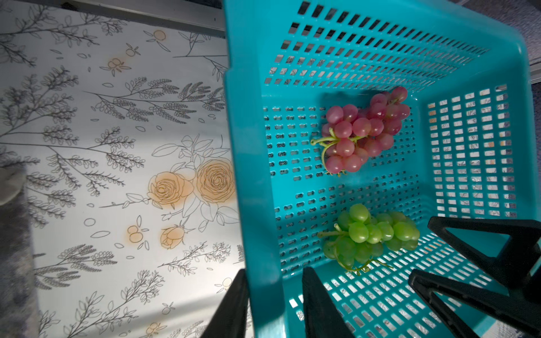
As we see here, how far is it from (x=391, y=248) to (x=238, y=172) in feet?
0.684

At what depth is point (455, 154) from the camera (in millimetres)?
265

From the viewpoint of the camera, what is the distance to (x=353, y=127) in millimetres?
201

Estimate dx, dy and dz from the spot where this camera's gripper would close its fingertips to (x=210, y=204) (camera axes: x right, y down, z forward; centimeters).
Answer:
(-5.8, -1.8, 8.2)

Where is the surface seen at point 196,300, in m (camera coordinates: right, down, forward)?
(-0.069, 0.111, 0.171)

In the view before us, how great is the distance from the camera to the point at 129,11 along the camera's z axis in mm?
161

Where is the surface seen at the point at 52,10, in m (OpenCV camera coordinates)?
(-0.159, -0.106, 0.137)

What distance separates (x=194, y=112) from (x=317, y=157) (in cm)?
13.5

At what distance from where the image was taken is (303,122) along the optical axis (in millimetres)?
214

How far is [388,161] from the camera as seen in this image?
0.264 metres

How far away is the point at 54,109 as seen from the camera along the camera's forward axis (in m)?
0.136

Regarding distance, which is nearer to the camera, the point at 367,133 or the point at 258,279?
the point at 258,279

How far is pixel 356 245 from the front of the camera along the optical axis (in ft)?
0.646

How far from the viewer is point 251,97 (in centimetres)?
8.3

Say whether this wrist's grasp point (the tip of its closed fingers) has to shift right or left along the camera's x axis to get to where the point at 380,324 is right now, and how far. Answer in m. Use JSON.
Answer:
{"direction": "right", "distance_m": 0.092}

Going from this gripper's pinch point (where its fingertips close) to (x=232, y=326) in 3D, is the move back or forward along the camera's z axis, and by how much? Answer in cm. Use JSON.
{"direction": "back", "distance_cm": 3.3}

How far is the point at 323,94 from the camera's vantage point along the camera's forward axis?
22.3 centimetres

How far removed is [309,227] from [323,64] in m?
0.156

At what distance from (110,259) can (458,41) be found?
0.352 m

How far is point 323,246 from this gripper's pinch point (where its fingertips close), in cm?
13.9

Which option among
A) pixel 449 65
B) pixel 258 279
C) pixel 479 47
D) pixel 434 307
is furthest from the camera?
pixel 449 65

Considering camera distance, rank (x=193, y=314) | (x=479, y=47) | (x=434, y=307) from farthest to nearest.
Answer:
(x=479, y=47) → (x=193, y=314) → (x=434, y=307)

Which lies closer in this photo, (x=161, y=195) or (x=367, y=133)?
(x=161, y=195)

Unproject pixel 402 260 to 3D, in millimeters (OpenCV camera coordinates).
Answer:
(150, 101, 220)

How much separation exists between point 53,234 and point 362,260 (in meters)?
0.255

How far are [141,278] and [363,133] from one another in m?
0.238

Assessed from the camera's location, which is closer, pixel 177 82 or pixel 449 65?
pixel 177 82
